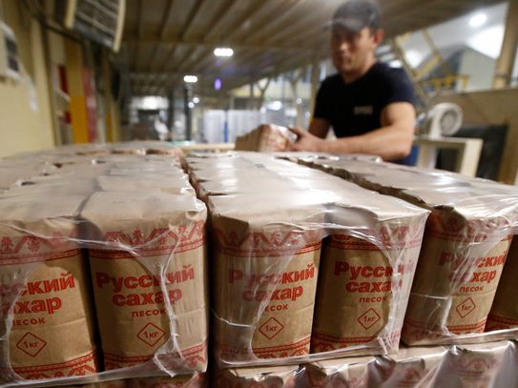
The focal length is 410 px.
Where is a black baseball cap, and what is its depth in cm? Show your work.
Pixel: (356, 14)
Edges: (327, 22), (380, 11)
Size in the image = √((380 − 327)² + (22 − 11)²) = 54 px
Real size ≈ 20.4 cm
Distance from the camera = focal length × real size ÷ size in the image = 410 × 20.4 ÷ 54 = 154.9 cm
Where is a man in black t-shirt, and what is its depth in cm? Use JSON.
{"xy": [361, 92], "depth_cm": 167.6}
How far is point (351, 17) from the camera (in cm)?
155.8
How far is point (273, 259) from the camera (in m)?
0.653
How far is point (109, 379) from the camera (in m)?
0.680
